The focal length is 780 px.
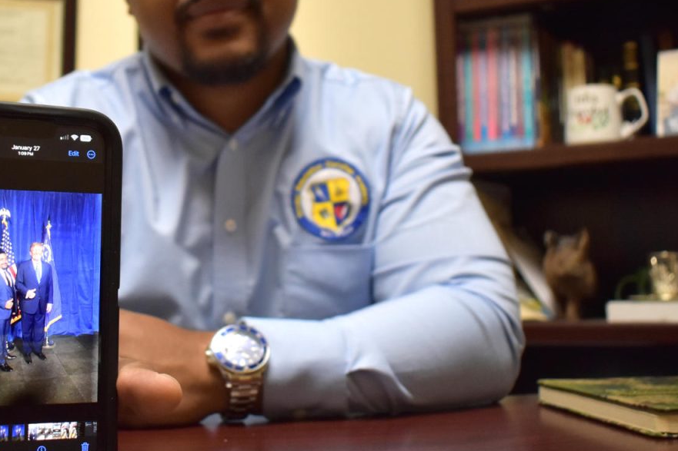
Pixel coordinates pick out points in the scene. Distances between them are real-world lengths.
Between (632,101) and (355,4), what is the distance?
60 centimetres

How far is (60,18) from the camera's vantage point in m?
1.50

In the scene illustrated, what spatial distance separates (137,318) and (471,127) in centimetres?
100

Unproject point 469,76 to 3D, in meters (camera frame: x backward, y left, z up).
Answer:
(-1.60, -0.26, 0.30)

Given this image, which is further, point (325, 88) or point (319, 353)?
point (325, 88)

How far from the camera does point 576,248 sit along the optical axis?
1515mm

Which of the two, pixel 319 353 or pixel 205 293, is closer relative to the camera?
pixel 319 353

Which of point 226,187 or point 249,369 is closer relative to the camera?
point 249,369

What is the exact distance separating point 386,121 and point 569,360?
700 mm

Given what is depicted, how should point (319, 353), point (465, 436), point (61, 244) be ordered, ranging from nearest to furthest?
point (61, 244), point (465, 436), point (319, 353)

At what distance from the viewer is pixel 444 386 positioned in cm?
84

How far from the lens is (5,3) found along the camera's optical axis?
4.83 feet

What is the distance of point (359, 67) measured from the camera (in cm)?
170

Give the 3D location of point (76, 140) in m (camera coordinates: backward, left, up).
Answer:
(-0.41, 0.14, 0.05)

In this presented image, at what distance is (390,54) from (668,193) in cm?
62

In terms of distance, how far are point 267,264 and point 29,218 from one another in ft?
2.48

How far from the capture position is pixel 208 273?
1125mm

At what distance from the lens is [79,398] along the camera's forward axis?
0.41 meters

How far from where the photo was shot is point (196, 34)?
1.13 m

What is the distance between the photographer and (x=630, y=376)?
5.32 feet

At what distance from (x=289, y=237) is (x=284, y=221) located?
0.09 ft

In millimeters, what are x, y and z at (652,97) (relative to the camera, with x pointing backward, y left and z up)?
(-1539, -593, 246)

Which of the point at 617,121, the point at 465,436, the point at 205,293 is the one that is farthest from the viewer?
the point at 617,121
